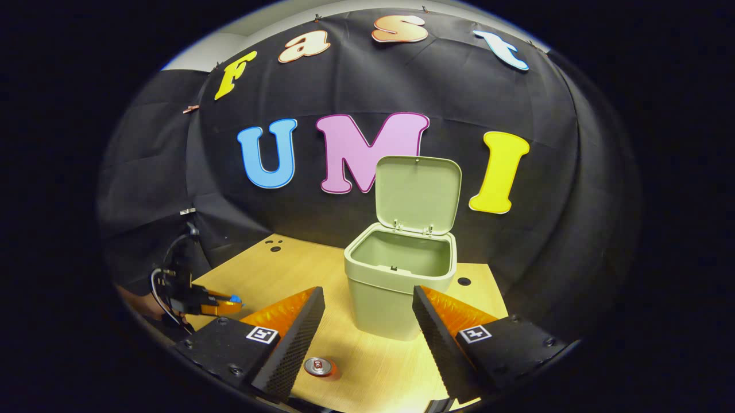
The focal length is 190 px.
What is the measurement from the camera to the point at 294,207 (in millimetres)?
725

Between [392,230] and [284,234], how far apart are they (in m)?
0.675

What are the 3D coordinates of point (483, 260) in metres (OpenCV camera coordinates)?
(0.468, 0.221, 0.617)

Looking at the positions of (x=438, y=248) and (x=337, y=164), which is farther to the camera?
(x=337, y=164)

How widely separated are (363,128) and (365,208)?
0.300 meters

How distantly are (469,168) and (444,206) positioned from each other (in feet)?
0.662

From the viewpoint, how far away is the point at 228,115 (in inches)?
21.39

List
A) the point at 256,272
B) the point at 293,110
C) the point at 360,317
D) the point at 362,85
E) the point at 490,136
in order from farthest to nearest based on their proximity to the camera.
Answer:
the point at 256,272 → the point at 293,110 → the point at 362,85 → the point at 490,136 → the point at 360,317

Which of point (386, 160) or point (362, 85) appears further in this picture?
point (362, 85)

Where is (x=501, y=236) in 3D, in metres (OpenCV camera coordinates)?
(0.483, 0.096, 0.535)

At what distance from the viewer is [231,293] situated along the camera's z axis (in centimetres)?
44.8

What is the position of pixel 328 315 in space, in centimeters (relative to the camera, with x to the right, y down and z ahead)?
(-11.3, 33.3, 43.9)

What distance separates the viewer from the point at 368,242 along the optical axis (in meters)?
0.435

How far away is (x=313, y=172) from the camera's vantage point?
613mm

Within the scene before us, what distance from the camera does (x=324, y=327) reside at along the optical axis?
0.394m

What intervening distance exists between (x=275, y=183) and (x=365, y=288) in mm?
580

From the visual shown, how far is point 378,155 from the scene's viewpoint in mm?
524

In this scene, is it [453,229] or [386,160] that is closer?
[386,160]

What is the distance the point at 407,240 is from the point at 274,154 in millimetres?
575

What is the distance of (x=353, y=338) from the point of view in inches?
14.23

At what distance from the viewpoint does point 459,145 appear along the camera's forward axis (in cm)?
44.2

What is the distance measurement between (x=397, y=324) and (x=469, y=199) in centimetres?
44.8

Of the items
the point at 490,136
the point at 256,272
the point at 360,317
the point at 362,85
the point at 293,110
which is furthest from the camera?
the point at 256,272
